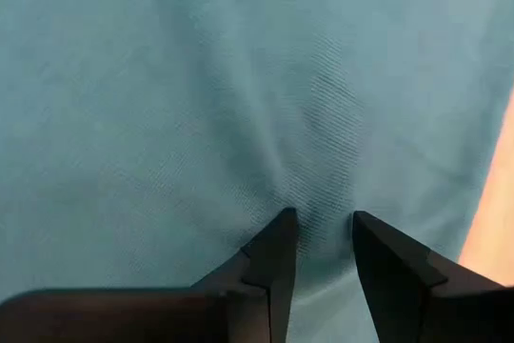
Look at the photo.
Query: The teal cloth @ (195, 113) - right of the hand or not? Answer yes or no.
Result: no
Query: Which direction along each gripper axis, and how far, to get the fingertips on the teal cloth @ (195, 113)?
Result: 4.4 cm left, then 4.0 cm up, then 0.7 cm forward
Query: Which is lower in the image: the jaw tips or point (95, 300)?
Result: point (95, 300)
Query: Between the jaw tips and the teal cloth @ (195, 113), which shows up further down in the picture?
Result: the jaw tips
